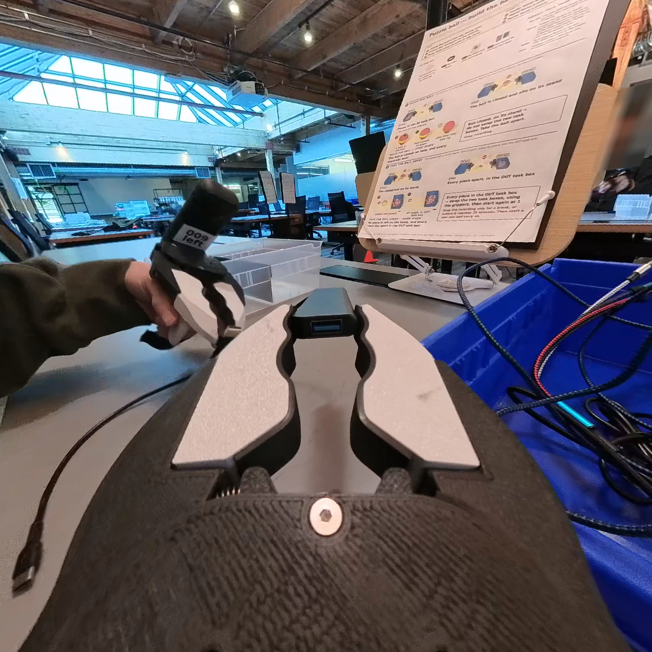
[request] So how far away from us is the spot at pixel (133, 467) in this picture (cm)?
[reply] I'd say 6.1 centimetres.
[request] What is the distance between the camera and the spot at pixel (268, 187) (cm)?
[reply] Estimated at 294.5 centimetres.
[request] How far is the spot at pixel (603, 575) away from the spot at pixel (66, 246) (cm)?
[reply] They're about 328.8 centimetres apart.
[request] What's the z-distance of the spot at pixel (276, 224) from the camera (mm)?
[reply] Roughly 3646 millimetres.
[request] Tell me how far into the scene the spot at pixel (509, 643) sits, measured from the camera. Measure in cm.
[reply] That's 3.7 centimetres.
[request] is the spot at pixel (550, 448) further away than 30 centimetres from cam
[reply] no
